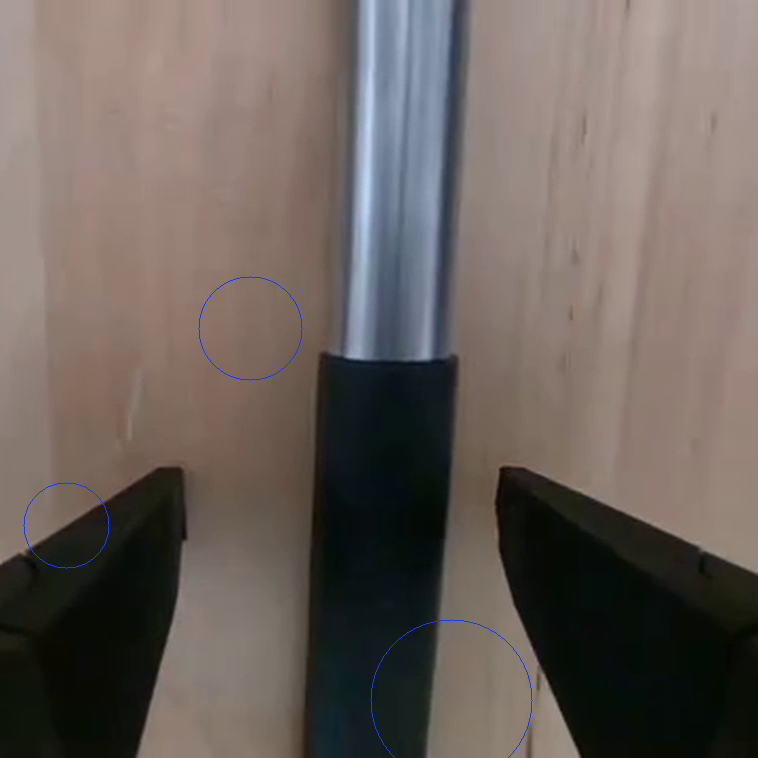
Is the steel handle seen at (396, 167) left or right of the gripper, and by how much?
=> 6 mm right
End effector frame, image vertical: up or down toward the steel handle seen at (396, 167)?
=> up
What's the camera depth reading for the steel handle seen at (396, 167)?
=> ~93 mm
